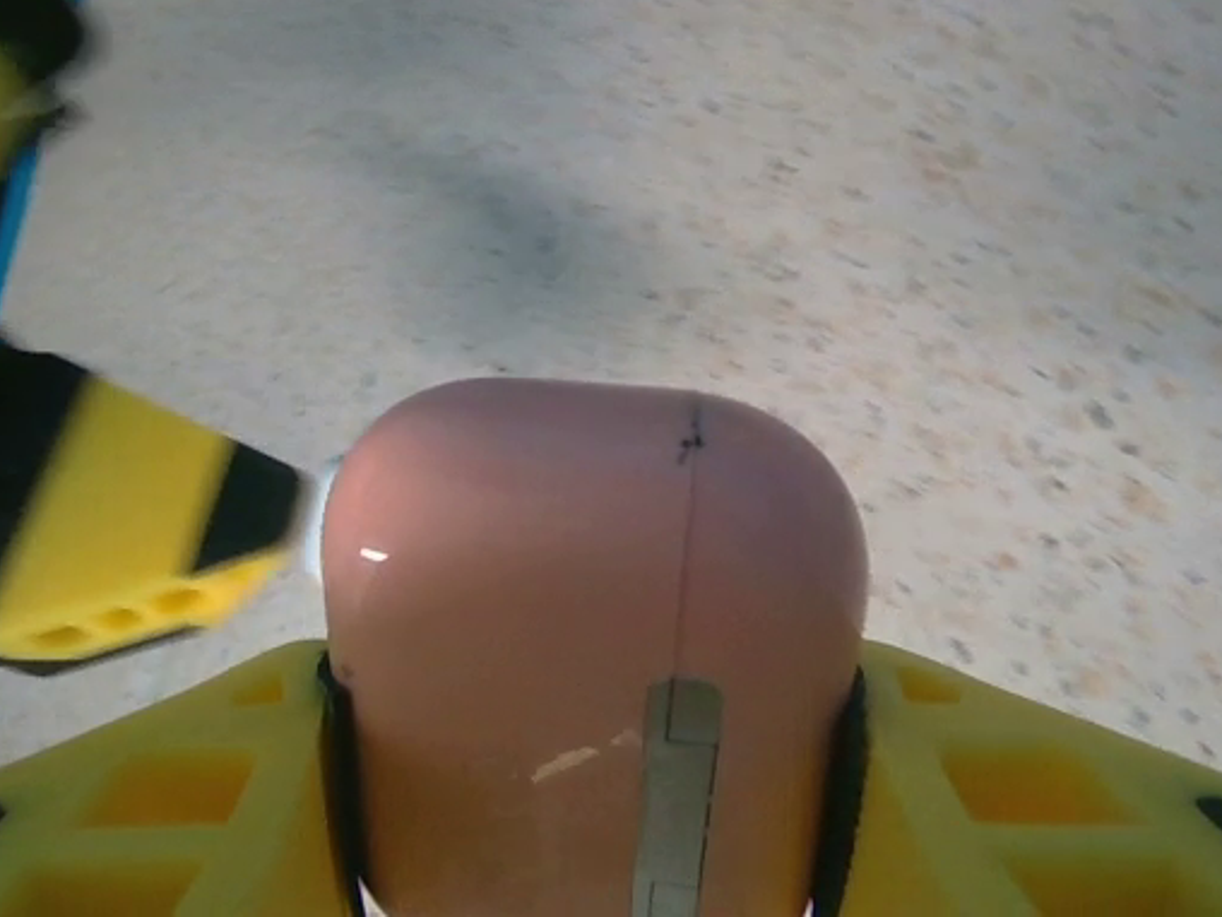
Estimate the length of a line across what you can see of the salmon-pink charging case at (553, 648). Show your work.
Actual size ≈ 4.1 cm
Endpoints: (330, 648), (857, 648)
Apparent size = 857 - 330 = 527 px
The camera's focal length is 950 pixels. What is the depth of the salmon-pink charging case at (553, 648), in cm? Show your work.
Depth = focal length * actual size / apparent size = 950 * 4.1 / 527 = 7.4 cm
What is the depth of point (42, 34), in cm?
11.5
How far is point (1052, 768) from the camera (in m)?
0.07
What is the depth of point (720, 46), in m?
0.25
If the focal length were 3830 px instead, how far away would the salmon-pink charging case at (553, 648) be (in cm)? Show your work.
Depth = focal length * actual size / apparent size = 3830 * 4.1 / 527 = 29.8 cm
